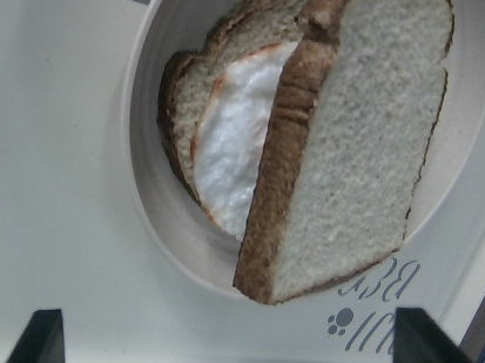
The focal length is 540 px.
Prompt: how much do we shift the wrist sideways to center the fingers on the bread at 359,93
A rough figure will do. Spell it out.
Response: right two inches

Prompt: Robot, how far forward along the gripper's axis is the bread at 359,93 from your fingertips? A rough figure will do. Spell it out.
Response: two inches

